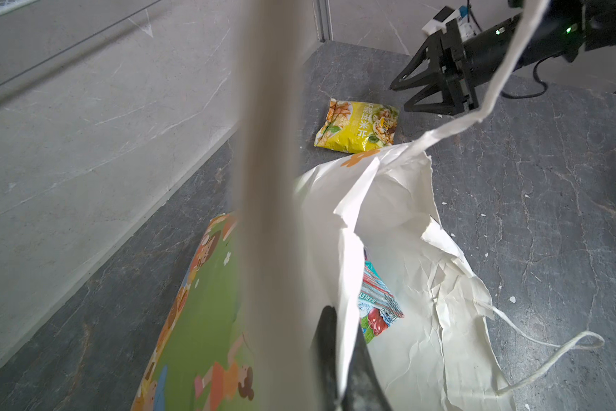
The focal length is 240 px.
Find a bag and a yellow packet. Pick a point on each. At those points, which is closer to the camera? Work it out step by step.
Bag: at (436, 367), depth ≈ 25.7 cm
Yellow packet: at (359, 127), depth ≈ 44.1 cm
Compare the depths: 25.7 < 44.1
Closer: bag
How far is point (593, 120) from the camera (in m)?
0.446
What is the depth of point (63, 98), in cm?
31.4
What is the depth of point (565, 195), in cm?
37.0
